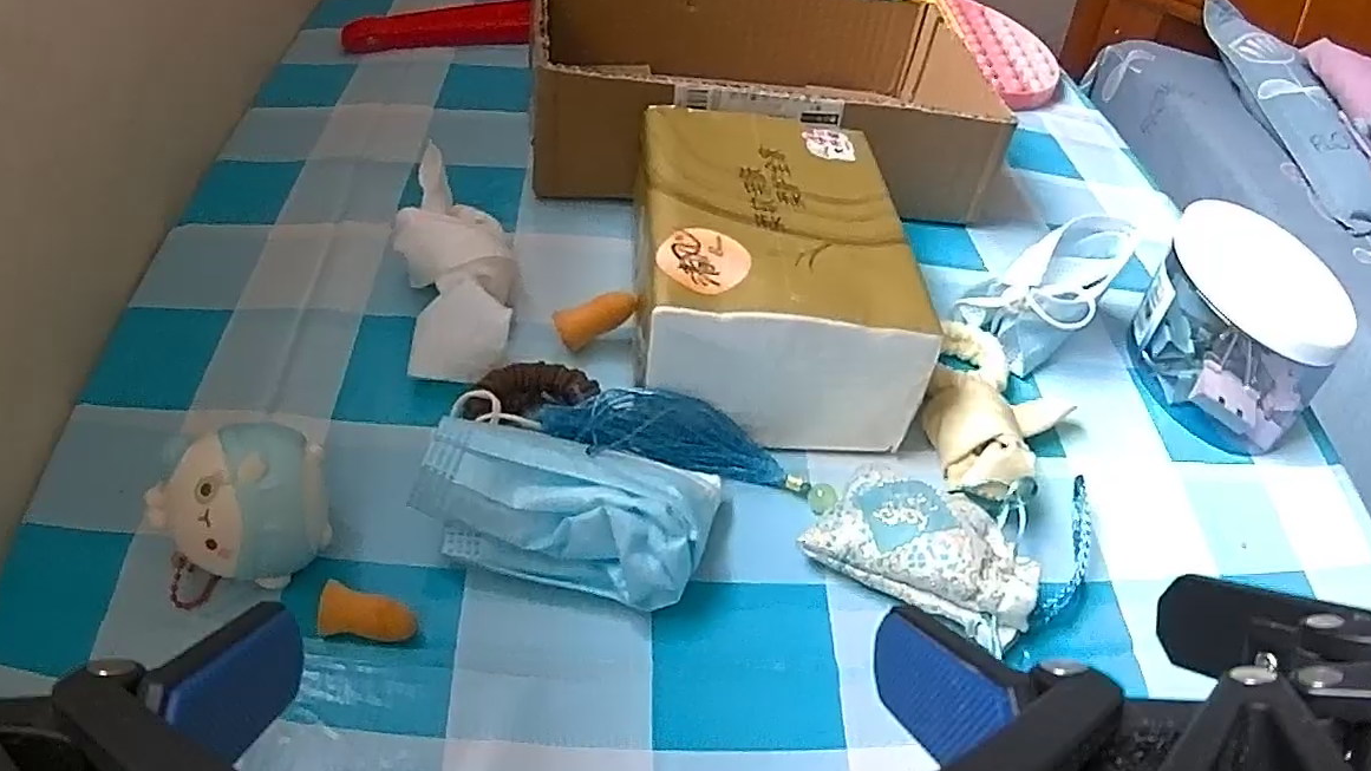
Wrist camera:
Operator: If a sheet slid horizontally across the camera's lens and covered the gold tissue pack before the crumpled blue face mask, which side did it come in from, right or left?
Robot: right
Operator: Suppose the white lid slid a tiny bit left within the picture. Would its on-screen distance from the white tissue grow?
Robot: no
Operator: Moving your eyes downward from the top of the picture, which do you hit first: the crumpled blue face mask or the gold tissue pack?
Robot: the gold tissue pack
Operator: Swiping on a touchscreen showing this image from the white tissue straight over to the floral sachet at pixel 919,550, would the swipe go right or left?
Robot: right
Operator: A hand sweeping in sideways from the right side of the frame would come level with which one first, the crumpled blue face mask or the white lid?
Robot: the white lid
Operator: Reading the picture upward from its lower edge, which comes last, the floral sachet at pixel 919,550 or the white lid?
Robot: the white lid
